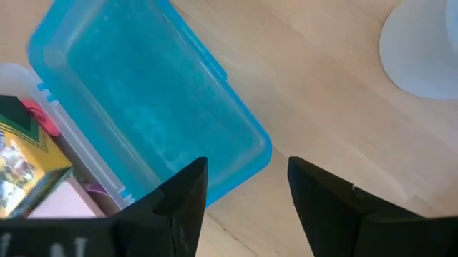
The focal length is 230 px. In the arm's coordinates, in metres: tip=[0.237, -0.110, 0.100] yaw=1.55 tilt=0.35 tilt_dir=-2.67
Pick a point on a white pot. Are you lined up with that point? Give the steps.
White pot: pixel (418, 36)
Going straight down, the gripper lands at: (259, 144)
Offset right in the picture ~ 0.102 m
Offset up in the picture ~ 0.076 m
Picture right, in the arm's axes = (cos(yaw), sin(yaw)) = (cos(1.55), sin(1.55)) = (0.021, 1.000)
Picture up, in the arm's axes = (-sin(yaw), cos(yaw)) = (-1.000, 0.021)
Move = offset right * picture right + offset up * picture up = 0.102 * (0.021, 1.000) + 0.076 * (-1.000, 0.021) = (-0.074, 0.104) m
Target = tip + move = (0.237, -0.110) + (-0.074, 0.104) = (0.163, -0.006) m
Distance to move = sqrt((-0.074)**2 + 0.104**2) = 0.128 m
Lined up (within 0.02 m)? 0.128 >= 0.02, so no
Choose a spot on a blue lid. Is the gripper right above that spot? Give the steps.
Blue lid: pixel (131, 73)
Going straight down, the gripper lands at: (259, 144)
Offset right in the picture ~ -0.121 m
Offset up in the picture ~ 0.067 m
Picture right, in the arm's axes = (cos(yaw), sin(yaw)) = (cos(1.55), sin(1.55)) = (0.021, 1.000)
Picture up, in the arm's axes = (-sin(yaw), cos(yaw)) = (-1.000, 0.021)
Move = offset right * picture right + offset up * picture up = -0.121 * (0.021, 1.000) + 0.067 * (-1.000, 0.021) = (-0.070, -0.120) m
Target = tip + move = (0.237, -0.110) + (-0.070, -0.120) = (0.167, -0.230) m
Distance to move = sqrt((-0.070)**2 + (-0.120)**2) = 0.139 m
Lined up (within 0.02 m)? 0.139 >= 0.02, so no
